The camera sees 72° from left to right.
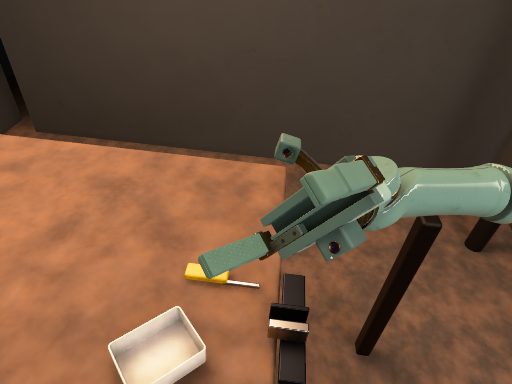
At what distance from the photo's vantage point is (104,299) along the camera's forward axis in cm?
68.7

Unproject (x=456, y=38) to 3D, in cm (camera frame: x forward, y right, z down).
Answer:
(198.6, 112.5, -86.1)

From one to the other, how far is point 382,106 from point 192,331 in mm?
2065

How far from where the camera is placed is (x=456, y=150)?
242.5 cm

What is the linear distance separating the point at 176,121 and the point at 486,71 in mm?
1974

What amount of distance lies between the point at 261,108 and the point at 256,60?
32.0 centimetres

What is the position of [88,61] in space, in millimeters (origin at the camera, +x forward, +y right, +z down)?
(2289, -1083, -844)

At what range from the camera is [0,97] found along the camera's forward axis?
2559 mm

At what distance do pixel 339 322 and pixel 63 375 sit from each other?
1.292m

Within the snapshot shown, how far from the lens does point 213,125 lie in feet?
8.179

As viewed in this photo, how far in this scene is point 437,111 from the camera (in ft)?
7.429

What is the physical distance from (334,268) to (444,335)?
56.9cm

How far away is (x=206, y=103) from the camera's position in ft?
7.847

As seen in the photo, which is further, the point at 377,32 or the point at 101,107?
the point at 101,107

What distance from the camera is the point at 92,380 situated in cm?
57.4

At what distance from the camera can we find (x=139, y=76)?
2318mm

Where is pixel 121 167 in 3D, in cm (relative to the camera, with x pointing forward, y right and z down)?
(101.5, -38.5, -7.0)

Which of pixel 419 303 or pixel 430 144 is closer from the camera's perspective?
pixel 419 303

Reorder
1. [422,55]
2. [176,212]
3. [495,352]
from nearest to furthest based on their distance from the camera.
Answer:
[176,212] → [495,352] → [422,55]

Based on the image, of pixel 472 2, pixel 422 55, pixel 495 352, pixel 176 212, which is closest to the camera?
pixel 176 212

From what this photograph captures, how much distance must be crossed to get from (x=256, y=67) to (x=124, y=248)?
1703 millimetres

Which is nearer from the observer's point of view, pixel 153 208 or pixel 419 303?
pixel 153 208

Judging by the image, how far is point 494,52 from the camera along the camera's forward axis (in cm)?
201.2
